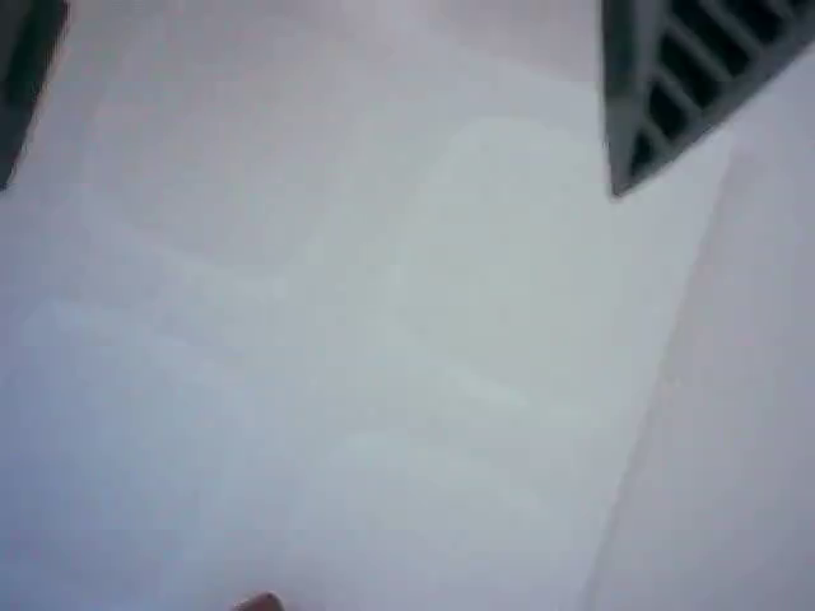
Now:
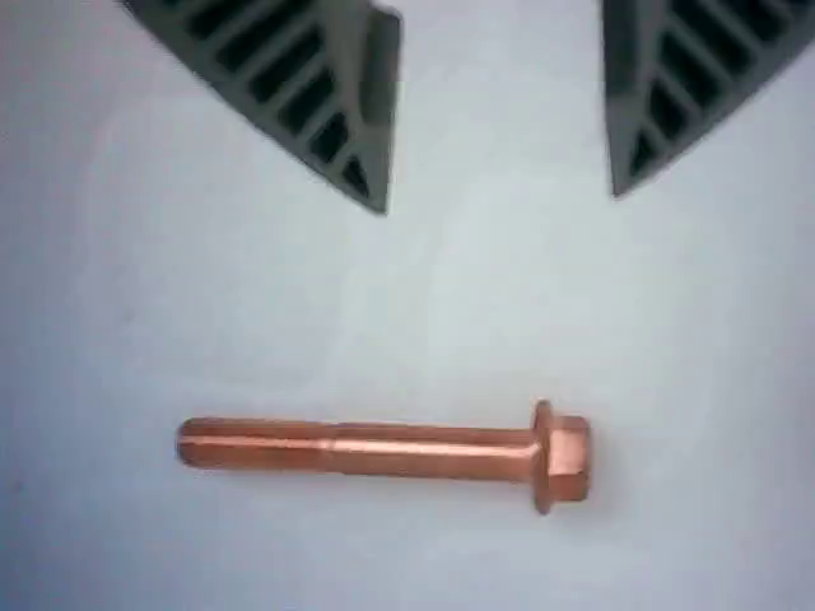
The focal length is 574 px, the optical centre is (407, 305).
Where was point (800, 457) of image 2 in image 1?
out of view
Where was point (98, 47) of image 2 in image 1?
out of view
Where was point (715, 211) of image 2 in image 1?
out of view
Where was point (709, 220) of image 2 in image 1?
out of view
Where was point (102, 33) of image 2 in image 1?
out of view
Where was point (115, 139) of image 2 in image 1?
out of view
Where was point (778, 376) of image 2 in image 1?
out of view
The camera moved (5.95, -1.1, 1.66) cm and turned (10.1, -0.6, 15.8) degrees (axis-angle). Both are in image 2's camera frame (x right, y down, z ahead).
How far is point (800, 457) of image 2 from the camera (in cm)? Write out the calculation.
In image 1: out of view, so can't triangulate
Depth ≈ 21.4 cm
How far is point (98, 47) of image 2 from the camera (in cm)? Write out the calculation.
In image 1: out of view, so can't triangulate
Depth ≈ 23.0 cm
